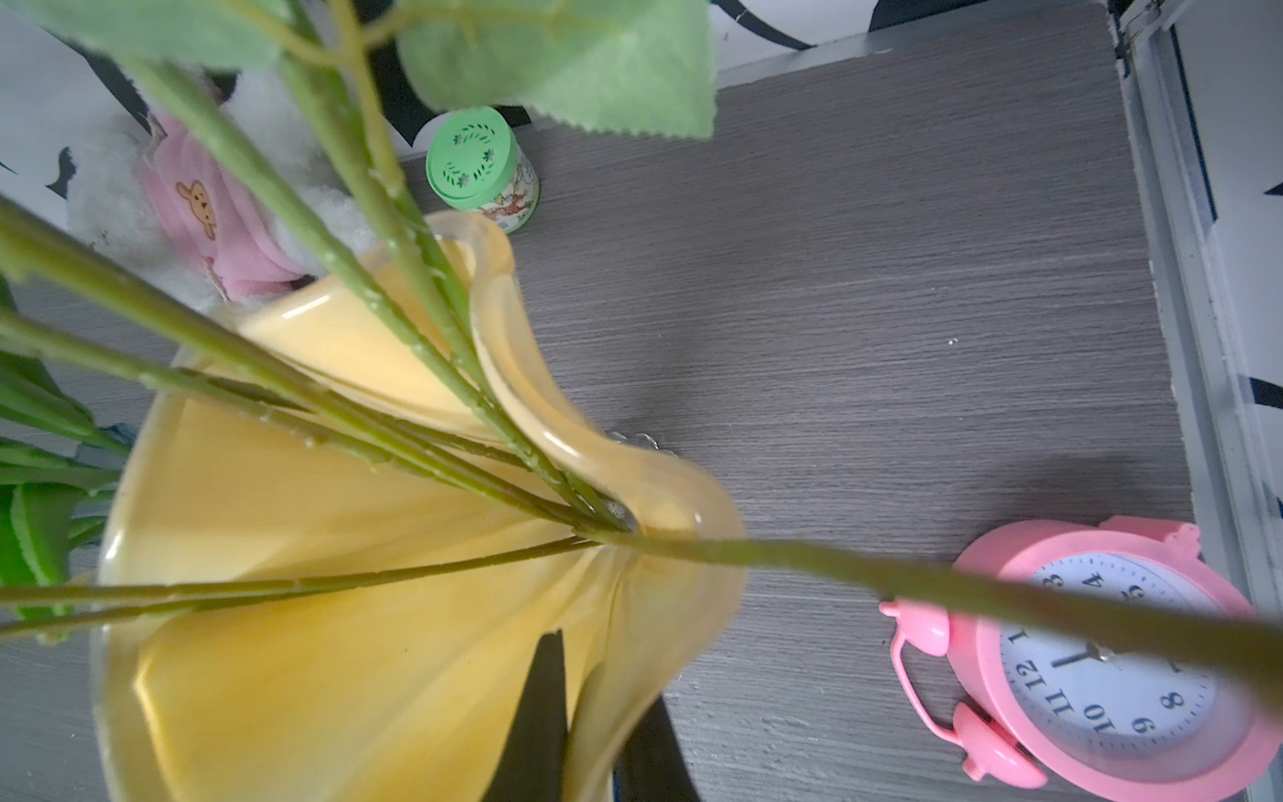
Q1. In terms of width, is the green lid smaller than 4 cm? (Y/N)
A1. N

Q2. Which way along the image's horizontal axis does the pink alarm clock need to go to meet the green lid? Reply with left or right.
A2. left

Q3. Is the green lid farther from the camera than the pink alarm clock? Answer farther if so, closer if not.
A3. farther

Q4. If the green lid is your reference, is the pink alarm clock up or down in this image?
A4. down

